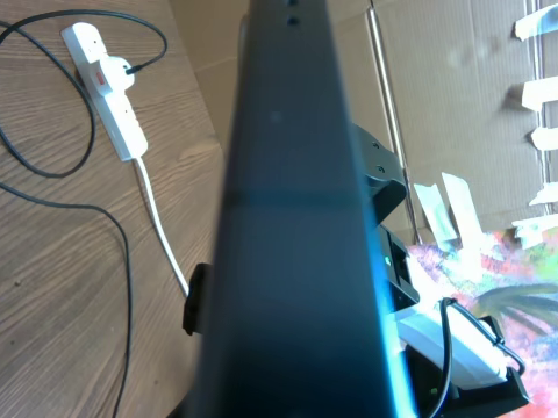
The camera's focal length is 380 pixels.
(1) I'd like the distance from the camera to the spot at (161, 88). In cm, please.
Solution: 76.4 centimetres
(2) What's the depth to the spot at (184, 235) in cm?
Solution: 72.5 centimetres
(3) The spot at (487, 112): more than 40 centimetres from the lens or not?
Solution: yes
